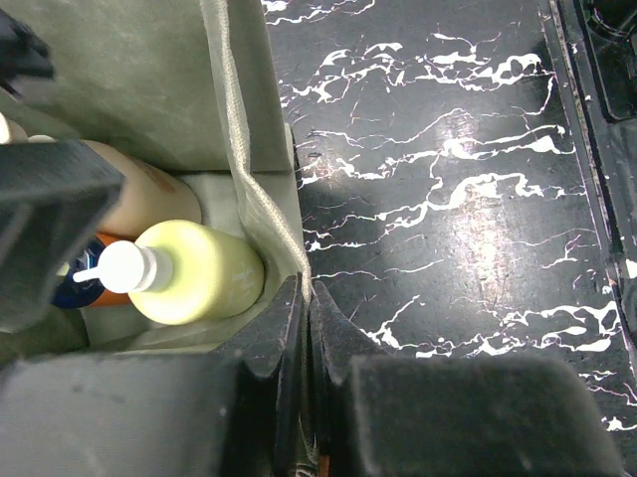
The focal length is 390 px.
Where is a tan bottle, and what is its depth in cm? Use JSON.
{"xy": [153, 198], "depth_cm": 31.6}
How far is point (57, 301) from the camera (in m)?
0.263
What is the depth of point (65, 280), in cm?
25.9
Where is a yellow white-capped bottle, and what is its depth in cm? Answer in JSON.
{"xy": [186, 272], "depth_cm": 26.3}
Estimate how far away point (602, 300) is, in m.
0.325
